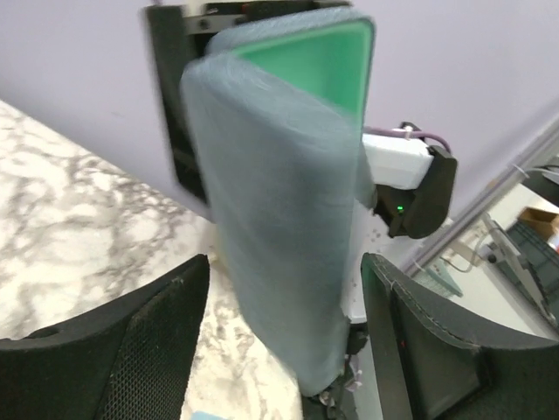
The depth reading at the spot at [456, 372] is 61 mm.
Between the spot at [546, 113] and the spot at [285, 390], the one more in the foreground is the spot at [285, 390].
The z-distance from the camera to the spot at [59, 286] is 492 mm.
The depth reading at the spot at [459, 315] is 83 mm.
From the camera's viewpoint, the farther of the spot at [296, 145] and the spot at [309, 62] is the spot at [309, 62].
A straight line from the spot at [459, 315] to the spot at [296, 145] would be 55 mm long.
